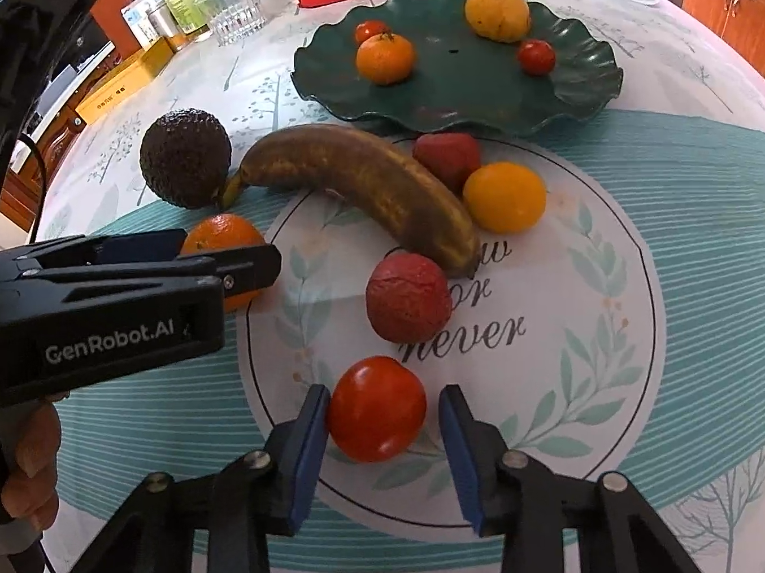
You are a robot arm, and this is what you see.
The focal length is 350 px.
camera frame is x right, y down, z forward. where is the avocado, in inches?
-4.4, -3.4, 6.2
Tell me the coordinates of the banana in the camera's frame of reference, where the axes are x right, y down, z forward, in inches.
-0.2, -2.2, 5.5
